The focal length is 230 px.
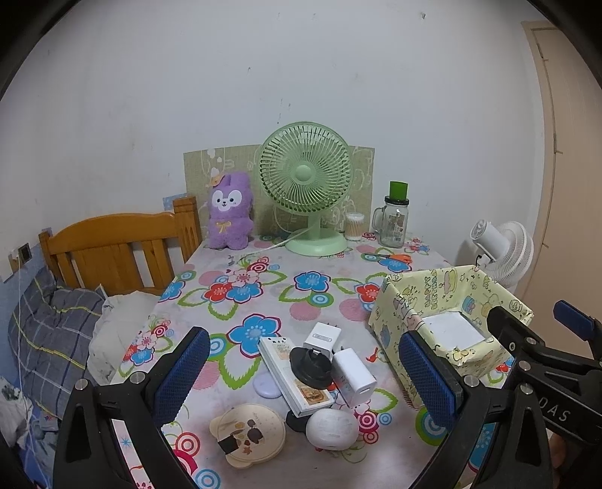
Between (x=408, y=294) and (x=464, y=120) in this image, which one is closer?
(x=408, y=294)

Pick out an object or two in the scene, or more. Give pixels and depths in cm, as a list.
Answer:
- green desk fan (307, 186): 47.2 cm
- purple plush (229, 210): 59.3 cm
- wooden bed headboard (112, 248): 65.0 cm
- beige bear-shaped compact (247, 434): 18.6 cm
- white rectangular box (283, 372): 24.0 cm
- cotton-swab jar (354, 225): 66.6 cm

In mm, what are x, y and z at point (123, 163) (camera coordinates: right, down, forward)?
(-622, -344, 562)

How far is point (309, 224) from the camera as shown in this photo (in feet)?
2.040

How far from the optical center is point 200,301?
0.409 m

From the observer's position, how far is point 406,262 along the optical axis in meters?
0.552

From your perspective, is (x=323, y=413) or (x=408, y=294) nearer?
(x=323, y=413)

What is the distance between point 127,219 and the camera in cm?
61.5

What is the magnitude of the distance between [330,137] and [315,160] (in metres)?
0.060

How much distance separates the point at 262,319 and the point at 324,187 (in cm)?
29.8

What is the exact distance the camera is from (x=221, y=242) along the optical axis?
0.619 meters

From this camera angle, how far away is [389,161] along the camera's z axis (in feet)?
2.164

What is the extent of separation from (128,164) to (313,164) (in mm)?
643

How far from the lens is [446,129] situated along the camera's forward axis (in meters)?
0.605

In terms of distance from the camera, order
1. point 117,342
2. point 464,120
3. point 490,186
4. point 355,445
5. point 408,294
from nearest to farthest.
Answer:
point 355,445 → point 408,294 → point 117,342 → point 464,120 → point 490,186

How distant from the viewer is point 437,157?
25.74 inches

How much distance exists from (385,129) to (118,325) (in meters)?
0.918

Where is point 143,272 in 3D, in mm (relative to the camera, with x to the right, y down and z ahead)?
(-612, 35, 733)
